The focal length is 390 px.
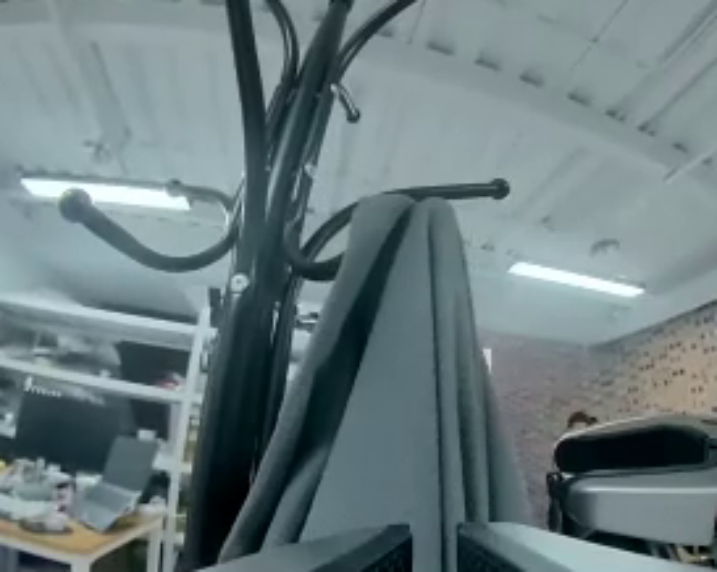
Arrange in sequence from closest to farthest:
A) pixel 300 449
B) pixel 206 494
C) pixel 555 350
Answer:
pixel 300 449 < pixel 206 494 < pixel 555 350

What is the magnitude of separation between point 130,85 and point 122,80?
52mm

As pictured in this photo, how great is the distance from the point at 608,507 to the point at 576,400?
15.133 feet

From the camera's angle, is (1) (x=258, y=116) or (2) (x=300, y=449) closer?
(2) (x=300, y=449)

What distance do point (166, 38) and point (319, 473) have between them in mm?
2002

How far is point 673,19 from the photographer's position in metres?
1.172

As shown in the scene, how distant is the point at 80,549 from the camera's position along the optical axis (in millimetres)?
1156

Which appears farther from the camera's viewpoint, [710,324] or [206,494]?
[710,324]

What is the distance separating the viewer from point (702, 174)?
1756mm

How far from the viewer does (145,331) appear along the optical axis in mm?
2626

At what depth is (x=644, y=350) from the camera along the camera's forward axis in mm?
3086

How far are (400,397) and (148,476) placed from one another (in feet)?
6.194

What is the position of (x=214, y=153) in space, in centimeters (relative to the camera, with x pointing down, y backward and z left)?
(-85.9, -252.5, 94.4)

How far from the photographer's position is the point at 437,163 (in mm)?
2344

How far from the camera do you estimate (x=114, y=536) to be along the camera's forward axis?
1.389 m

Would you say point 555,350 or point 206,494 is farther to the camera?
point 555,350

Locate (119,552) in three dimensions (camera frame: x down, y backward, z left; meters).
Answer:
(1.588, -2.021, 1.531)

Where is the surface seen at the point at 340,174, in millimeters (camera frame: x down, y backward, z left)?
(-727, -2579, 128)

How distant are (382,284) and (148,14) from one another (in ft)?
6.618

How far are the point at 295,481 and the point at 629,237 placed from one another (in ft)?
10.651

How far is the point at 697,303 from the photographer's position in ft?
8.419

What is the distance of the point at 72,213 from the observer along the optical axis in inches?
8.83

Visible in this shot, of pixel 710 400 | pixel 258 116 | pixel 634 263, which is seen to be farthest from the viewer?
pixel 634 263
